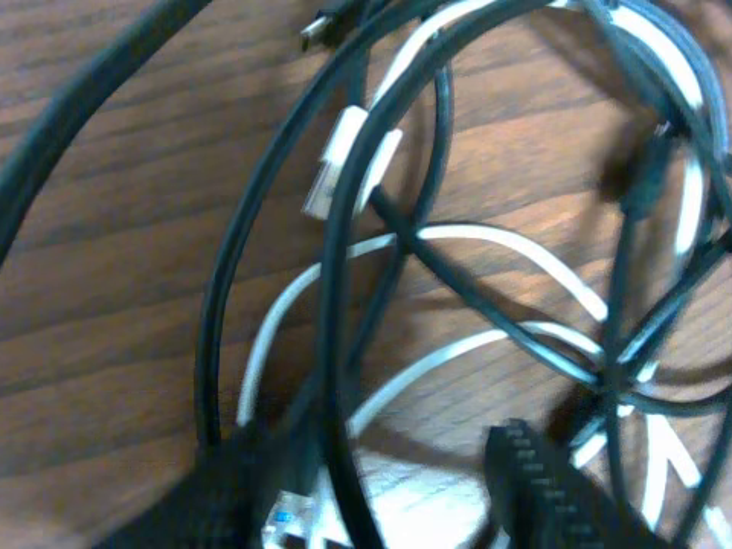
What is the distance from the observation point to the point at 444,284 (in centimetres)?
13.2

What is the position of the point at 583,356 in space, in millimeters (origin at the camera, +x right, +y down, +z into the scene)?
(62, 23, 138)

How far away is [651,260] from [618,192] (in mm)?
23

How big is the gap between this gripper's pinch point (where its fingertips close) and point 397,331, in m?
0.04

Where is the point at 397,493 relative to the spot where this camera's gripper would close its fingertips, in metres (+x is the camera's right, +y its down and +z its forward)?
(0.005, 0.021, 0.029)

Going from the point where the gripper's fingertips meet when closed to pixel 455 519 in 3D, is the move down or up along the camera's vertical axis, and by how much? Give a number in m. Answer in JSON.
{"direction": "down", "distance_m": 0.030}

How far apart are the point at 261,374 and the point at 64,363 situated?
4.3cm

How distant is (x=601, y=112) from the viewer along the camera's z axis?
0.15 meters

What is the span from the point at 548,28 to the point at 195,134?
106 millimetres

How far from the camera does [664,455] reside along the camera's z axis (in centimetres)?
14.1

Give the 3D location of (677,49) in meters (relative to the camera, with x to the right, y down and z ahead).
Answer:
(0.095, -0.069, 0.146)

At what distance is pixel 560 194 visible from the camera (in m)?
0.14

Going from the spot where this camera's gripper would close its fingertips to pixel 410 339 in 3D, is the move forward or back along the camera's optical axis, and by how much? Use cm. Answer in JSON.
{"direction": "forward", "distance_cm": 3.4}

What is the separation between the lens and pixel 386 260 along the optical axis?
0.13 m

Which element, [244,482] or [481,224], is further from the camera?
[481,224]

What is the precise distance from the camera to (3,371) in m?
0.11

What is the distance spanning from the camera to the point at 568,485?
0.07 meters

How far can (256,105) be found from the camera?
0.413 feet

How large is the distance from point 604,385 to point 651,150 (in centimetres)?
7.0

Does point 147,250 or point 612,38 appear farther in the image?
point 612,38

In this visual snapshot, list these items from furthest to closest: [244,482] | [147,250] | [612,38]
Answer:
[612,38]
[147,250]
[244,482]

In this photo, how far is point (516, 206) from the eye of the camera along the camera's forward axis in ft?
0.45

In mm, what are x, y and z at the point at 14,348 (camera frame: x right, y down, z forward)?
(-77, 16, 111)

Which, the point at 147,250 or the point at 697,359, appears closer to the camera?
the point at 147,250

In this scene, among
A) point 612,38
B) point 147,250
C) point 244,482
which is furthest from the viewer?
point 612,38

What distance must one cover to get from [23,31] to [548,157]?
0.14 m

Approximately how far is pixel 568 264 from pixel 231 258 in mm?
92
